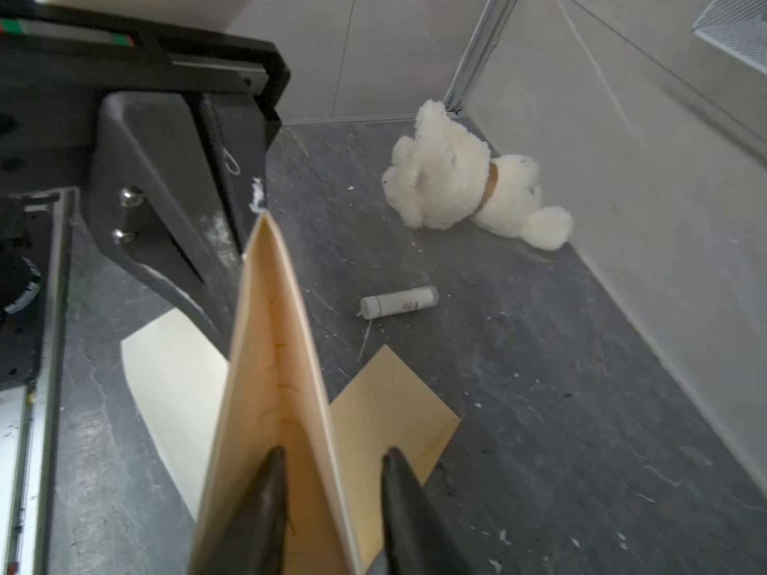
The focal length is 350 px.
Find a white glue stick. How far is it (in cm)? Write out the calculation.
Position in the image: (418, 298)
Endpoints: (360, 309), (438, 294)
Size in the image = √((438 − 360)² + (309 − 294)²) = 79 px
Actual size ≈ 10.2 cm
Depth = focal length × actual size / size in the image = 350 × 10.2 / 79 = 45.2 cm
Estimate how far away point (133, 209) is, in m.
0.108
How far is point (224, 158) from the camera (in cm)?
10.8
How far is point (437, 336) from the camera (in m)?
0.435
